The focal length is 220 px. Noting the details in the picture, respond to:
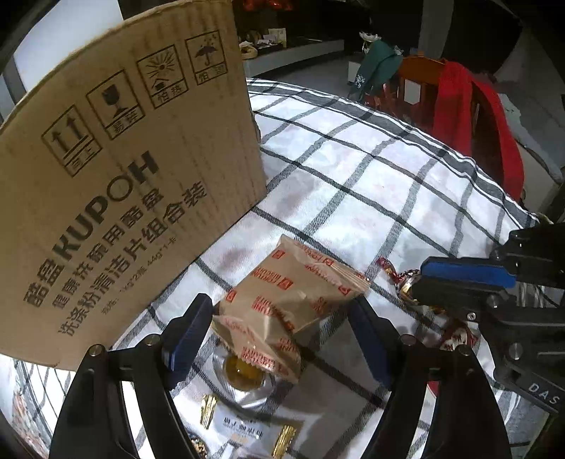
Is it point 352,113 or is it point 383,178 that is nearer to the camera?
point 383,178

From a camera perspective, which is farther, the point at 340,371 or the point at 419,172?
the point at 419,172

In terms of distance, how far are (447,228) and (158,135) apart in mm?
209

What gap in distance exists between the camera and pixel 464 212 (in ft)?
0.492

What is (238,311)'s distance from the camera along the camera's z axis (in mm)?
102

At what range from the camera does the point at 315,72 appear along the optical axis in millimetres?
1995

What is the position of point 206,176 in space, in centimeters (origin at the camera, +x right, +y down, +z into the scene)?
(-4.1, -3.5, 11.1)

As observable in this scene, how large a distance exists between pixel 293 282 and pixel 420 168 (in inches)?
7.11

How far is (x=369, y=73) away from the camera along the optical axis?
315mm

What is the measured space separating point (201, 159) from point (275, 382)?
0.131 m

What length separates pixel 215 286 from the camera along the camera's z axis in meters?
0.142

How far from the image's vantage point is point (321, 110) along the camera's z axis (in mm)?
239

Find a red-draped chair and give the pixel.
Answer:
[473, 106]

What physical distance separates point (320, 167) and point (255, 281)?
0.125m

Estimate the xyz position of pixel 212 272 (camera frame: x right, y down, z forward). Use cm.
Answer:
(-4.8, 2.2, 14.7)

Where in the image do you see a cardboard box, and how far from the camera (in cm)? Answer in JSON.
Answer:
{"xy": [134, 169], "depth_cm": 7.4}

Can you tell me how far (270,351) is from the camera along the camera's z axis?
8.9 cm

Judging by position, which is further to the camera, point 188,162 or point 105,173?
point 188,162

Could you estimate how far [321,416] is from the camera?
9.5 cm

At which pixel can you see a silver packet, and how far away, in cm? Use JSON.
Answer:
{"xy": [244, 385], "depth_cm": 10.2}
